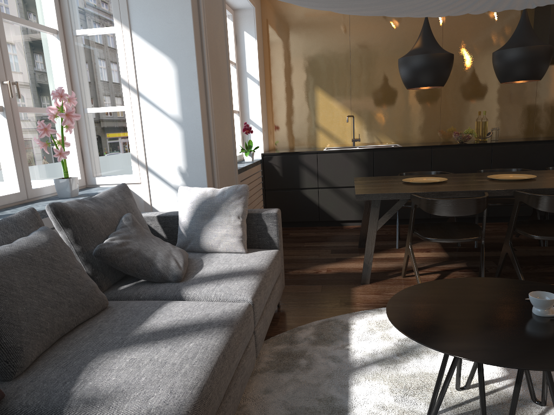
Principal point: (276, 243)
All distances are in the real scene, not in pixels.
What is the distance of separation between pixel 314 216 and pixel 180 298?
3.49 meters

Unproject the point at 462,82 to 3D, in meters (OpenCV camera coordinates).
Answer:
(2.20, -1.91, 5.69)

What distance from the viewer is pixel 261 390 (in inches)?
86.1

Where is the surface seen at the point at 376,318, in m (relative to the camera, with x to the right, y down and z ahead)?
(0.61, 0.46, 2.93)

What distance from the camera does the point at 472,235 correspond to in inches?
128

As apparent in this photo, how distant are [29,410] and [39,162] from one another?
154 ft

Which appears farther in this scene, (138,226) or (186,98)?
(186,98)

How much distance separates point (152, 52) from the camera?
10.9ft

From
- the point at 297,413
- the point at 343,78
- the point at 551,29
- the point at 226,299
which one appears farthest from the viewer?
the point at 343,78

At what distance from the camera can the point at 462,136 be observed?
5.31 meters

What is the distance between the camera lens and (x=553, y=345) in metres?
1.50

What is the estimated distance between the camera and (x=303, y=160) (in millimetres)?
5479

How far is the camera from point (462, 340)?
1.56m

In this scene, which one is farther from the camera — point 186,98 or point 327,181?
point 327,181

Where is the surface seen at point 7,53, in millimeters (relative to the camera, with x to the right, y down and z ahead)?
(-1583, -1118, 2808)

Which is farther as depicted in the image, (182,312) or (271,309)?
(271,309)

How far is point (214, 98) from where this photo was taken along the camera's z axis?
372 centimetres

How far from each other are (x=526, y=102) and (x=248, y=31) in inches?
132

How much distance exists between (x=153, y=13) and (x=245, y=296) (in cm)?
219

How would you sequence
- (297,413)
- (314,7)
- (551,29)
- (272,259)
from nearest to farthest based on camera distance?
(314,7) < (297,413) < (272,259) < (551,29)

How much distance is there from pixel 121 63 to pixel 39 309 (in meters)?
2.26

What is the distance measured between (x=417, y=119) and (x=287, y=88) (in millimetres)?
1647

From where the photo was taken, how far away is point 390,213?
11.5 ft
